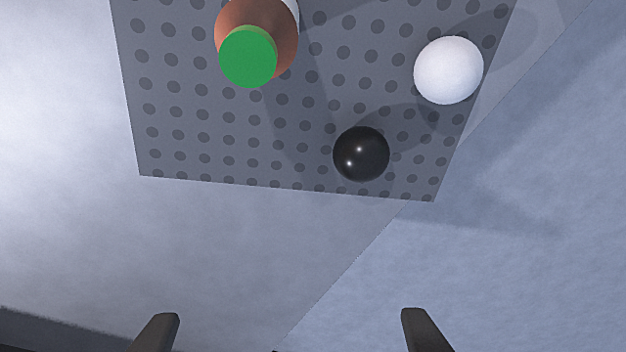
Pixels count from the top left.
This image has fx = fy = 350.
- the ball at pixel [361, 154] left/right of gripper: right
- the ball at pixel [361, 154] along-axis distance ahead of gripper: 21.1 centimetres
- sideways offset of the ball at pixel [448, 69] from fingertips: 11.7 centimetres right
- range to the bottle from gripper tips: 13.4 centimetres
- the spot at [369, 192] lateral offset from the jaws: 7.6 centimetres right
